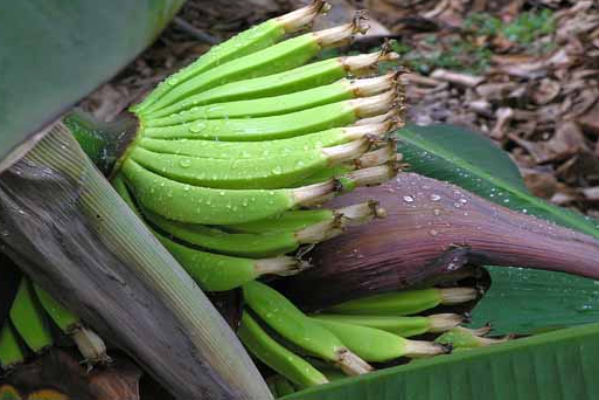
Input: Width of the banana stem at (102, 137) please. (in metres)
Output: 0.050m
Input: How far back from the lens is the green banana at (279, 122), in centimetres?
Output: 91.0cm
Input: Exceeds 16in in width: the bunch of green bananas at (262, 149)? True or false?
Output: False
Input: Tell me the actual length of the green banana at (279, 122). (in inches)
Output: 7.0in
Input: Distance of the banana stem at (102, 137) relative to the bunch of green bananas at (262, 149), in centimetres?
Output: 12.3cm
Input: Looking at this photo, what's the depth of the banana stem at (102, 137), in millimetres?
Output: 923mm
